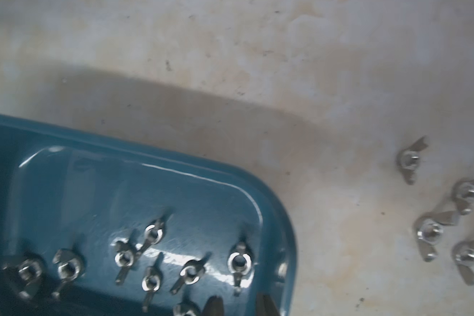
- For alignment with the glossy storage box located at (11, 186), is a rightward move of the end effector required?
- No.
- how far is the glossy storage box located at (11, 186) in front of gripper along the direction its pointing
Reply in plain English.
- The glossy storage box located at (11, 186) lies ahead of the gripper tips, along the gripper axis, by 4.2 inches.
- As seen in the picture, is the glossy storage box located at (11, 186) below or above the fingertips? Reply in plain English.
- The glossy storage box located at (11, 186) appears above the fingertips in the picture.
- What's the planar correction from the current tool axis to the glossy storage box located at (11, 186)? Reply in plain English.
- The in-plane displacement from the gripper axis to the glossy storage box located at (11, 186) amounts to 7.7 inches to the left and 0.9 inches down.
